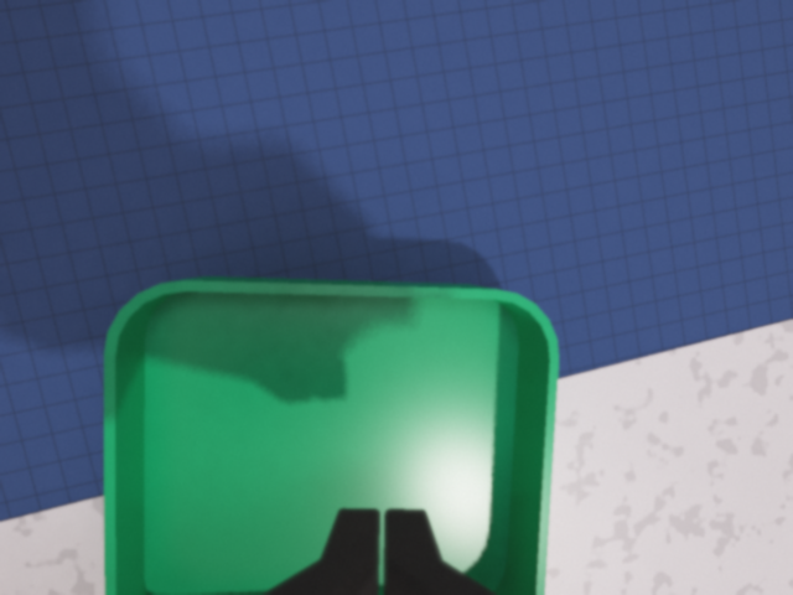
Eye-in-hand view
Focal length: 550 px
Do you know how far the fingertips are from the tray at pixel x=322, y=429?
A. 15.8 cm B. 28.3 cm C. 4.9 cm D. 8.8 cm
C
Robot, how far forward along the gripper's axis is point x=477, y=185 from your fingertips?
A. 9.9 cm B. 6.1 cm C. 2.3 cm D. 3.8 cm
B
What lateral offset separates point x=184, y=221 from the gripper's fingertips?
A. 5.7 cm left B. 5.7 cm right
A
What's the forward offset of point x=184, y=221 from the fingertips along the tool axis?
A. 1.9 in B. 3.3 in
A
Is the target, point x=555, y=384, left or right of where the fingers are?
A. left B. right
B
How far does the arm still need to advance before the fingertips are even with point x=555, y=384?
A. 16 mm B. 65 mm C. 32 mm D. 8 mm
C
